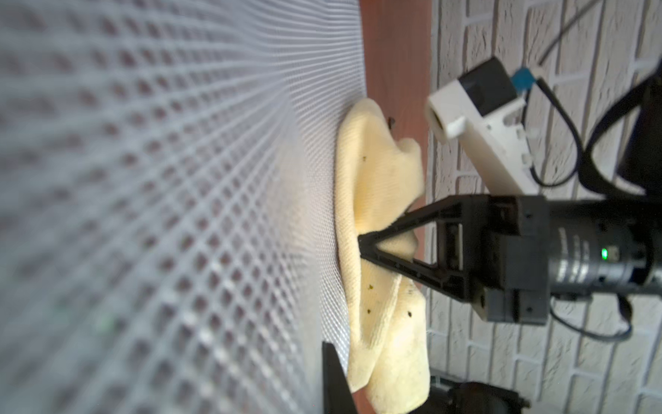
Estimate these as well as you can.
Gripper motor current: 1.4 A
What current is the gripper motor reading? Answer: The gripper motor current reads 1.4 A.
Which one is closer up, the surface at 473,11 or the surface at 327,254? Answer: the surface at 327,254
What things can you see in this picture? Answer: I can see a black robot gripper, a pale yellow piece of fabric, a white mesh surface, a white and black device with cables, and a whitish brick wall.
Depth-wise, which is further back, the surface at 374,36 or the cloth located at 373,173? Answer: the surface at 374,36
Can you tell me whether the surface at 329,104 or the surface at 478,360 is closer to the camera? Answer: the surface at 329,104
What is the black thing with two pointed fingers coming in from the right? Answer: It is a robot gripper on the end of an arm.
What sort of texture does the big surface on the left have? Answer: It has a white grid-like mesh with lots of small darker gaps.
